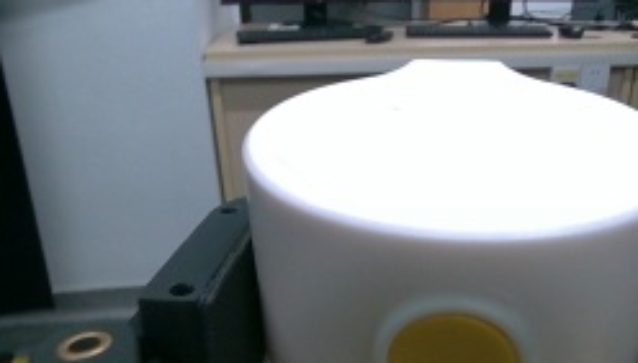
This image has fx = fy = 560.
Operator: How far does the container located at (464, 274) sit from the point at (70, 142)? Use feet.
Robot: 5.1 ft.
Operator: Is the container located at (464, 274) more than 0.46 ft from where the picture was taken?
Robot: No.
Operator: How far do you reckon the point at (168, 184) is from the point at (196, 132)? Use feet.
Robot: 0.5 ft.
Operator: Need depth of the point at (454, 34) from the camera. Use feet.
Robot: 5.3 ft.
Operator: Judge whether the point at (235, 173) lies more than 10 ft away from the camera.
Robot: No.
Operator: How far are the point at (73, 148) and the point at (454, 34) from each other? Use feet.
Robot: 3.5 ft.
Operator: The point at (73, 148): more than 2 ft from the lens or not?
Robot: Yes.
